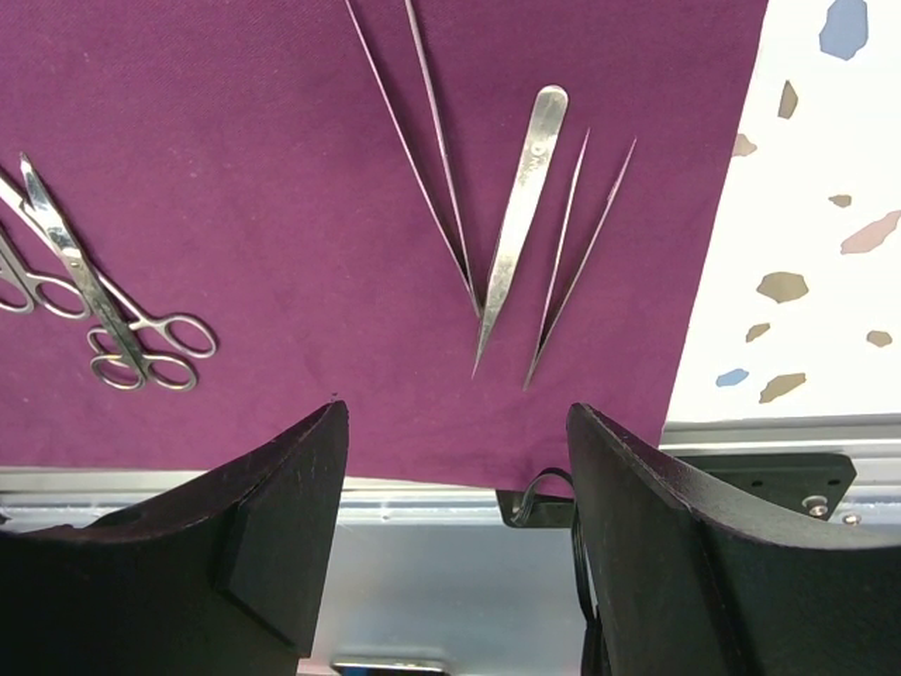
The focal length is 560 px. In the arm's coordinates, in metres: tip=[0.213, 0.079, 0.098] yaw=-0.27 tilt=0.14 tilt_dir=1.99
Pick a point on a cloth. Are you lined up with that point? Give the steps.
Cloth: at (214, 147)
Where the gripper would land: (479, 231)
Error right in the picture ≈ -0.096 m
Error up in the picture ≈ 0.032 m
Picture right, in the arm's axes = (cos(yaw), sin(yaw)) = (cos(-0.27), sin(-0.27)) = (0.964, -0.267)
Picture up, in the arm's axes = (-sin(yaw), cos(yaw)) = (0.267, 0.964)
Move = error right * picture right + error up * picture up = -0.096 * (0.964, -0.267) + 0.032 * (0.267, 0.964) = (-0.084, 0.056) m
New position = tip + move = (0.213, 0.079) + (-0.084, 0.056) = (0.129, 0.135) m
Distance to move = sqrt((-0.084)^2 + 0.056^2) = 0.101 m
Lined up (within 0.02 m)? 0.101 >= 0.02, so no
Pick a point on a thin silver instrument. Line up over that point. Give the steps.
Thin silver instrument: at (552, 102)
Where the gripper would land: (479, 231)
Error right in the picture ≈ 0.022 m
Error up in the picture ≈ 0.051 m
Picture right, in the arm's axes = (cos(yaw), sin(yaw)) = (cos(-0.27), sin(-0.27)) = (0.964, -0.267)
Picture up, in the arm's axes = (-sin(yaw), cos(yaw)) = (0.267, 0.964)
Move = error right * picture right + error up * picture up = 0.022 * (0.964, -0.267) + 0.051 * (0.267, 0.964) = (0.035, 0.043) m
New position = tip + move = (0.213, 0.079) + (0.035, 0.043) = (0.248, 0.122) m
Distance to move = sqrt(0.035^2 + 0.043^2) = 0.055 m
Already lined up (within 0.02 m)? 0.055 >= 0.02, so no
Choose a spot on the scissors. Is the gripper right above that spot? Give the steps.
Scissors: at (42, 214)
Where the gripper would land: (479, 231)
Error right in the picture ≈ -0.176 m
Error up in the picture ≈ 0.002 m
Picture right, in the arm's axes = (cos(yaw), sin(yaw)) = (cos(-0.27), sin(-0.27)) = (0.964, -0.267)
Picture up, in the arm's axes = (-sin(yaw), cos(yaw)) = (0.267, 0.964)
Move = error right * picture right + error up * picture up = -0.176 * (0.964, -0.267) + 0.002 * (0.267, 0.964) = (-0.169, 0.049) m
New position = tip + move = (0.213, 0.079) + (-0.169, 0.049) = (0.044, 0.128) m
Distance to move = sqrt((-0.169)^2 + 0.049^2) = 0.176 m
Lined up (within 0.02 m)? 0.176 >= 0.02, so no
